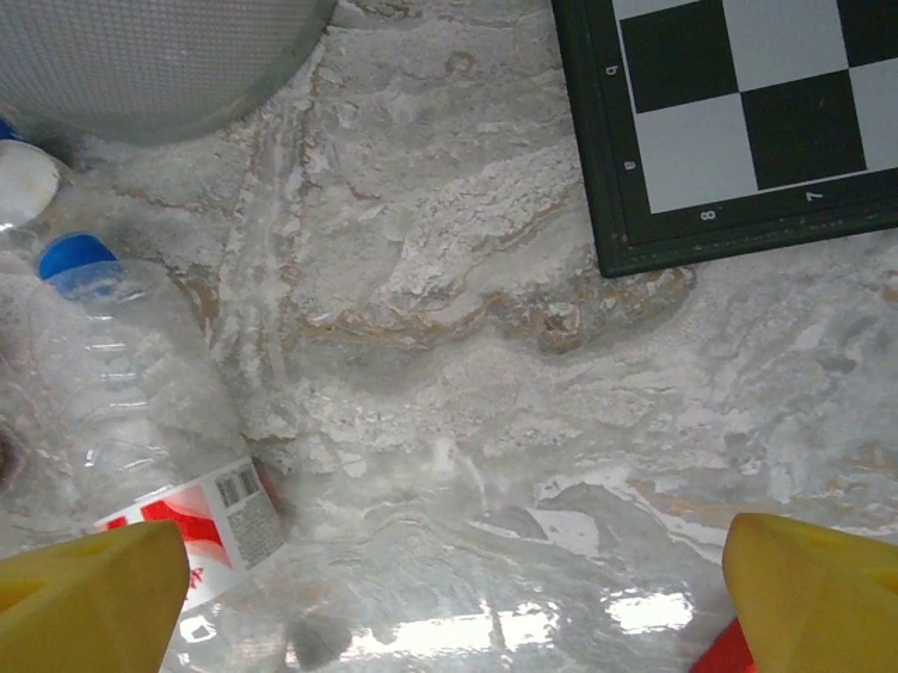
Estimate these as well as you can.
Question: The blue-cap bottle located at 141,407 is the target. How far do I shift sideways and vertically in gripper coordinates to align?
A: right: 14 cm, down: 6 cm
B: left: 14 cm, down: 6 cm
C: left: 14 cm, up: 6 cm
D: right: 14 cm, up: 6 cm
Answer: B

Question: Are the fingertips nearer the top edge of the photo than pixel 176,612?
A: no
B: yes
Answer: B

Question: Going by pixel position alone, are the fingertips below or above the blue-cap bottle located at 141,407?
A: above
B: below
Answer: B

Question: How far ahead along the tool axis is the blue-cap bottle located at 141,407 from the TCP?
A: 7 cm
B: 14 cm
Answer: B

